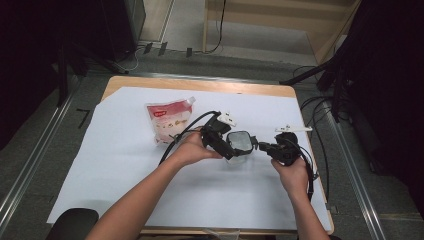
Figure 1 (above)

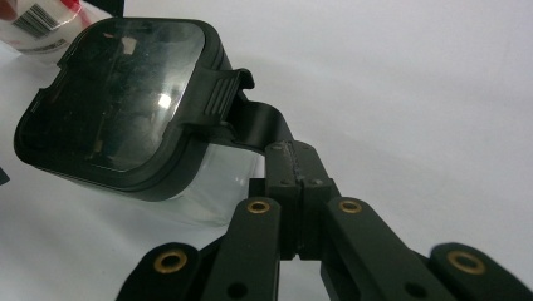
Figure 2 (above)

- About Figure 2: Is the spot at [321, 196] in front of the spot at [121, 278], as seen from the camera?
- yes
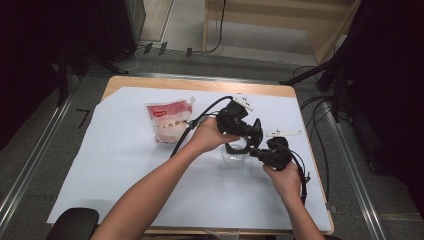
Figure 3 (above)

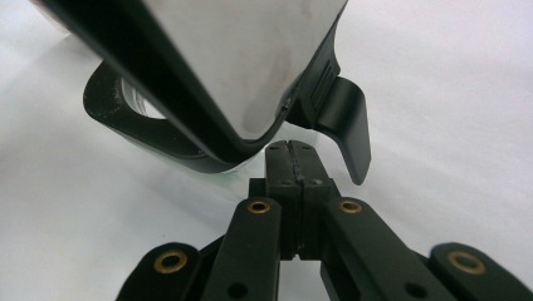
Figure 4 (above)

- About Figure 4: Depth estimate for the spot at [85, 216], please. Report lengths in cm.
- 18.7 cm.
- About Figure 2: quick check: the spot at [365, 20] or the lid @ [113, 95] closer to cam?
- The lid @ [113, 95] is closest.
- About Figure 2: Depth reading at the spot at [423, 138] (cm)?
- Somewhere near 16.0 cm.
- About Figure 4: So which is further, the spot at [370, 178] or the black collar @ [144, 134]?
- It would be the spot at [370, 178].
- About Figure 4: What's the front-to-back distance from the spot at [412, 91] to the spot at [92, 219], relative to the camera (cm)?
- 2.7 cm farther.
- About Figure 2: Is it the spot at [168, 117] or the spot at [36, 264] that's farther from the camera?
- Probably the spot at [36, 264].
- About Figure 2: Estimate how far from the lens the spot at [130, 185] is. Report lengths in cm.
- 8.7 cm from the camera.
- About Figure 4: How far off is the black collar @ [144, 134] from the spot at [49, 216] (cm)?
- That's roughly 17.0 cm.
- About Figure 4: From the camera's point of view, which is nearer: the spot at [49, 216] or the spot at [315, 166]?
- Closer: the spot at [315, 166]
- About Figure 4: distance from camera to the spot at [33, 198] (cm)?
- About 20.7 cm from the camera.
